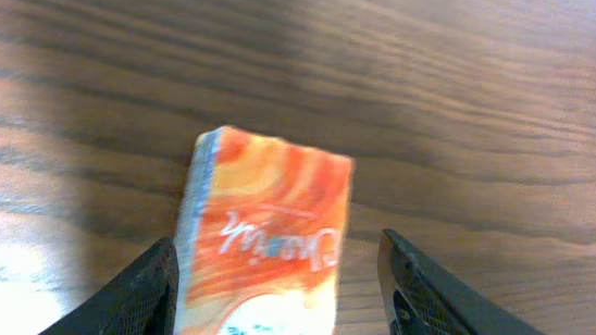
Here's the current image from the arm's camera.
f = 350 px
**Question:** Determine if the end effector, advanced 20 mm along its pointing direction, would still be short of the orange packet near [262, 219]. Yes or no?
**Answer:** No.

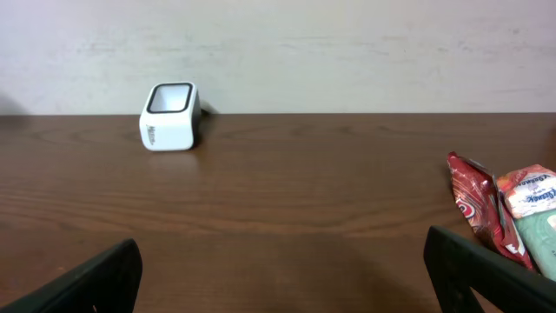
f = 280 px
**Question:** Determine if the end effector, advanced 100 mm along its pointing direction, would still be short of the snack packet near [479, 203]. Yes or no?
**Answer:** Yes.

